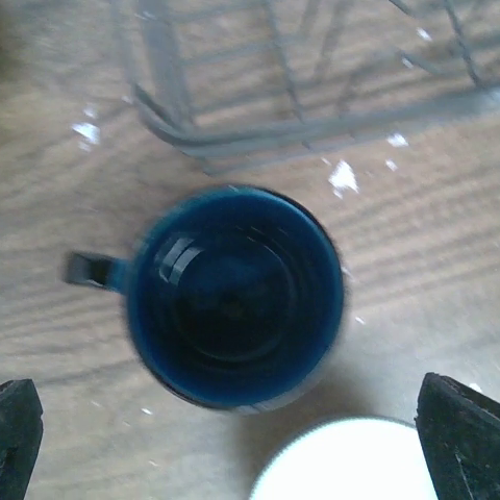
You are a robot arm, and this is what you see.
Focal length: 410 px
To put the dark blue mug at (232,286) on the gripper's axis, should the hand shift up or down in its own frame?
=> Down.
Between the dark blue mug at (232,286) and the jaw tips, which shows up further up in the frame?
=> The dark blue mug at (232,286).
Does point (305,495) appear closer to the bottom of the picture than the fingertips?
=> Yes.
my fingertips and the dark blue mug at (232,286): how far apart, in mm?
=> ~147 mm.
